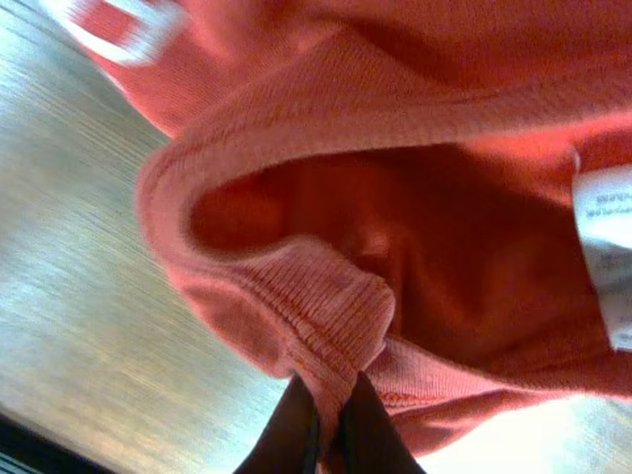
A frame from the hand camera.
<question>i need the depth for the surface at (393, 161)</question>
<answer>148 mm.</answer>
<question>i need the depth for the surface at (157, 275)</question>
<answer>215 mm.</answer>
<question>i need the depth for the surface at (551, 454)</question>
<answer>220 mm.</answer>
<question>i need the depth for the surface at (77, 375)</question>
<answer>284 mm.</answer>
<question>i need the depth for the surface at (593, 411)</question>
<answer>197 mm.</answer>
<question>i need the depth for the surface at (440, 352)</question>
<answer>164 mm.</answer>
